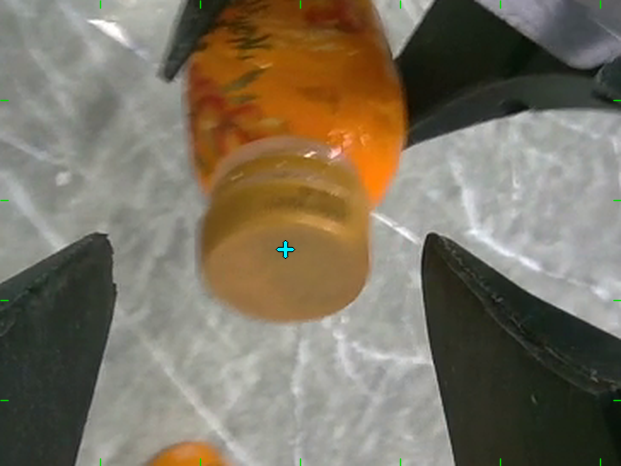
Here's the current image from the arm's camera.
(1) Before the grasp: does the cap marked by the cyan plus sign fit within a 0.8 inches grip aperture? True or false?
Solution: False.
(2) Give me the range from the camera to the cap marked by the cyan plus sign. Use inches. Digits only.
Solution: 5.7
